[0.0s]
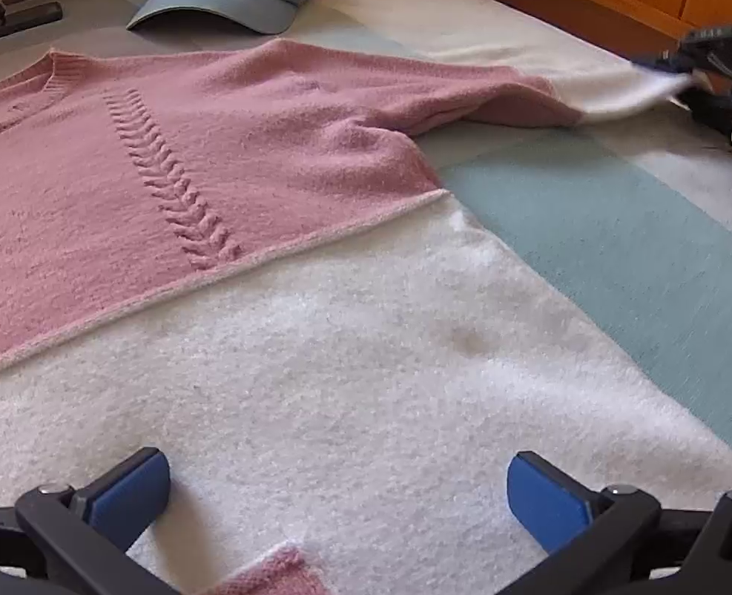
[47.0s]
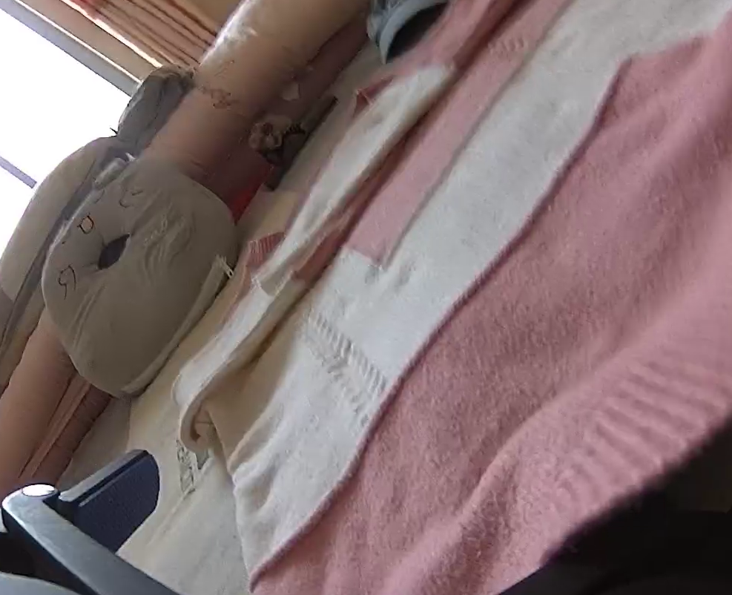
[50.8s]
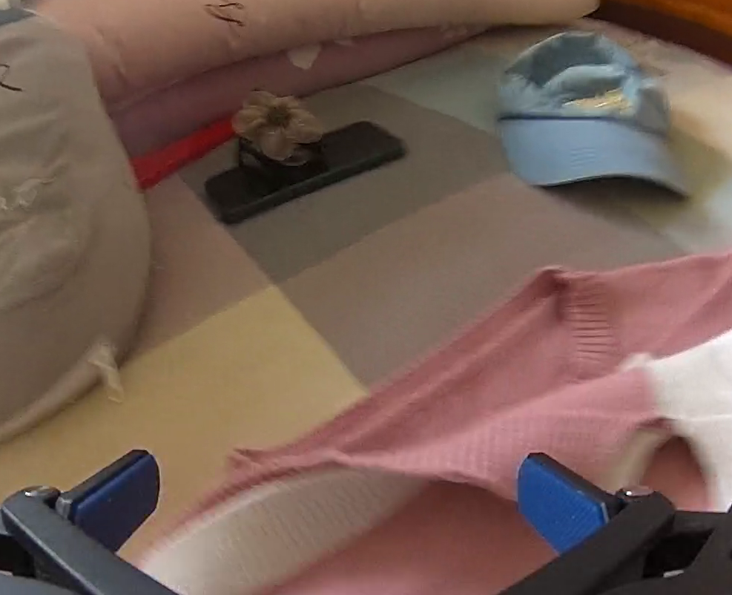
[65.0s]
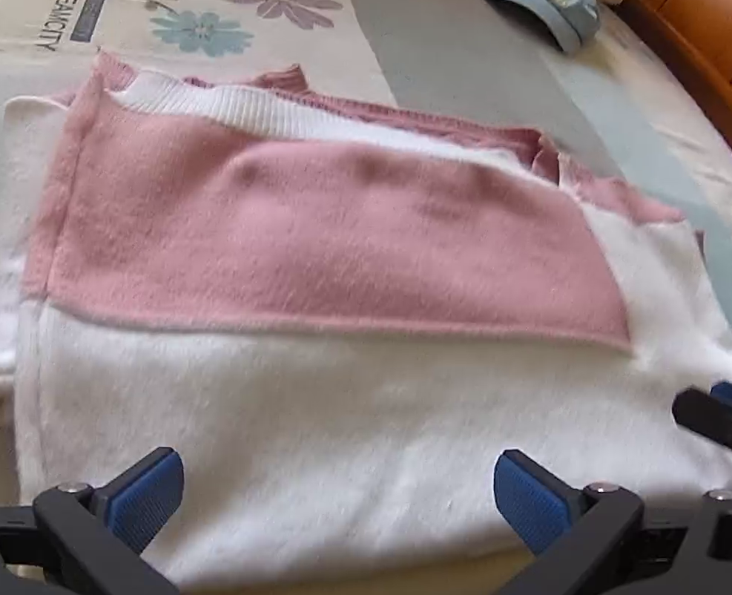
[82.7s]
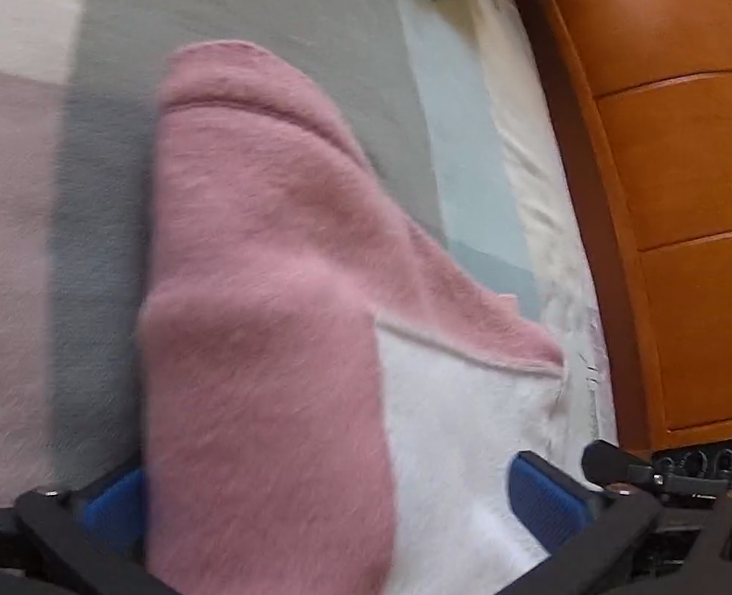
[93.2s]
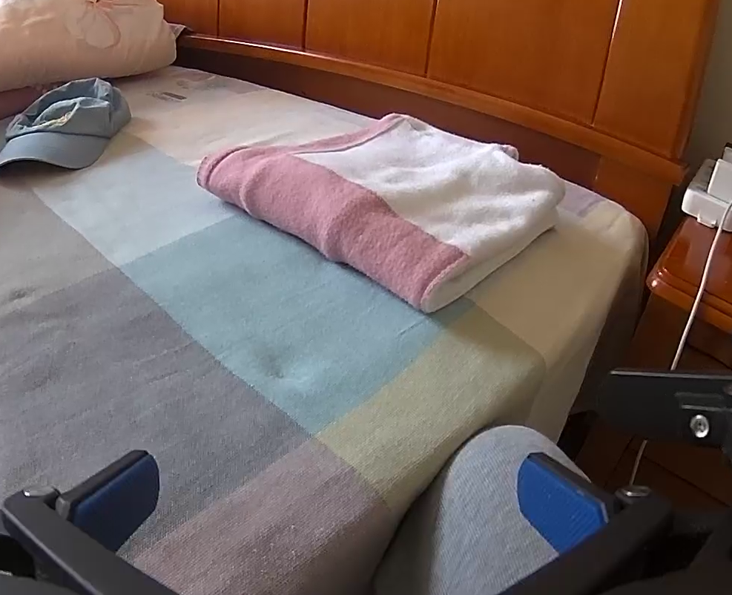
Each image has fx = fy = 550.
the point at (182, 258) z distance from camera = 434 mm
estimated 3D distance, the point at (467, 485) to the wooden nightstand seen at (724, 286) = 329 mm
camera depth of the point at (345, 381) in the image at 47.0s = 261 mm
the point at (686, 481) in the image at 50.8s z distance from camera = 190 mm
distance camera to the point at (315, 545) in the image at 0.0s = 132 mm
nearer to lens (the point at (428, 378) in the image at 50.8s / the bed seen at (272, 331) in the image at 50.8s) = The point at (428, 378) in the image at 50.8s
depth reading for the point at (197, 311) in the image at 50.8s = 330 mm
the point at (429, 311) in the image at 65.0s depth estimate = 234 mm
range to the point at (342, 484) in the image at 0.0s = 147 mm
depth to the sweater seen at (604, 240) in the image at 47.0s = 174 mm
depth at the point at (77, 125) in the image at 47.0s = 2299 mm
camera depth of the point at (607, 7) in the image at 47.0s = 266 mm
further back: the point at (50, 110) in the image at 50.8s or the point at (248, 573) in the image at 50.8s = The point at (50, 110) in the image at 50.8s
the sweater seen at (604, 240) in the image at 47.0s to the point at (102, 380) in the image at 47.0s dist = 655 mm
